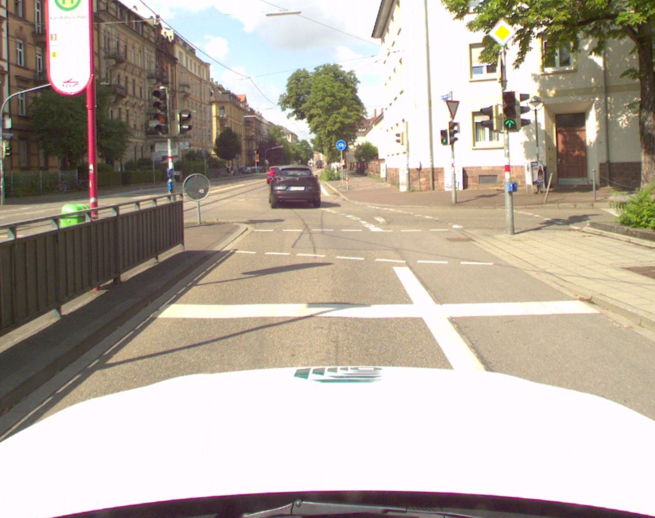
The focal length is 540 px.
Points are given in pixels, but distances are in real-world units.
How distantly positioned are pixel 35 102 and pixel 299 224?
1268 inches

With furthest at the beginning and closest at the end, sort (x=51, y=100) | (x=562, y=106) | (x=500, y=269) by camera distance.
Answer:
(x=51, y=100) → (x=562, y=106) → (x=500, y=269)

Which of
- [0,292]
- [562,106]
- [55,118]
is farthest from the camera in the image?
[55,118]

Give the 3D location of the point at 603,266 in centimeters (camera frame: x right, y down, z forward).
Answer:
(396, 8, 784)

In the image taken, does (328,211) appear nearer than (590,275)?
No

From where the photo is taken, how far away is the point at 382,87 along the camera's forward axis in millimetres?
35846

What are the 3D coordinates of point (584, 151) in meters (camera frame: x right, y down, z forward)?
(10.89, -4.49, 22.35)

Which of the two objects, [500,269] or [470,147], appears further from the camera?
[470,147]

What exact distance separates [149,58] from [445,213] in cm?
5914

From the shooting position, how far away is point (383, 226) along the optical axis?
13830mm

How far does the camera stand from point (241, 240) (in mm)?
11350

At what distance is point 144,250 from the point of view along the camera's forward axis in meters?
7.64

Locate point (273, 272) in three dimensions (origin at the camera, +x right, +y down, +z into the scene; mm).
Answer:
(-773, 158, 7951)

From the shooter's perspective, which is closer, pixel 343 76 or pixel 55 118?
pixel 55 118

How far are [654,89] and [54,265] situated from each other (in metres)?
18.5

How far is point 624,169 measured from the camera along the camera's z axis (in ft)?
69.0

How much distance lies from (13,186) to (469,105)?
25.9 m

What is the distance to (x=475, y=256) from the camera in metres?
9.06

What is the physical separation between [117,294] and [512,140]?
20.3 metres

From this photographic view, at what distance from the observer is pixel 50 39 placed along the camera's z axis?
5.92m

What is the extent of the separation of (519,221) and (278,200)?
26.6 ft

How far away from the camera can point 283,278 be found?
746cm

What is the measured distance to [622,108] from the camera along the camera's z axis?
67.7 ft
